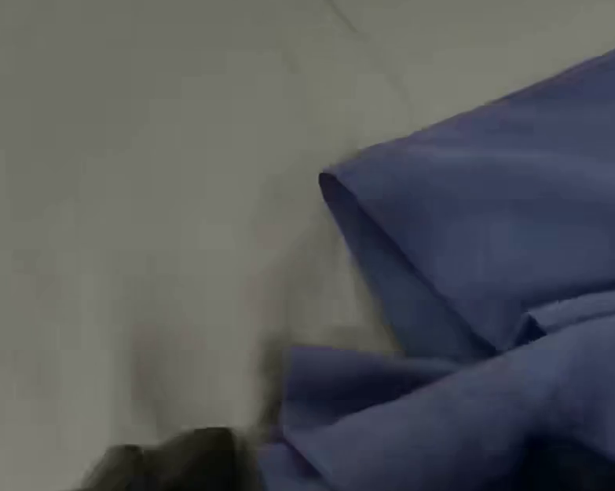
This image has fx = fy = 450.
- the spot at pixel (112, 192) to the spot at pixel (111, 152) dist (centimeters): 2.7
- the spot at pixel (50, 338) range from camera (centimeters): 15.3
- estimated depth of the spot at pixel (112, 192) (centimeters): 18.4
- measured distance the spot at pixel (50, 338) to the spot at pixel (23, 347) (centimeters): 1.4
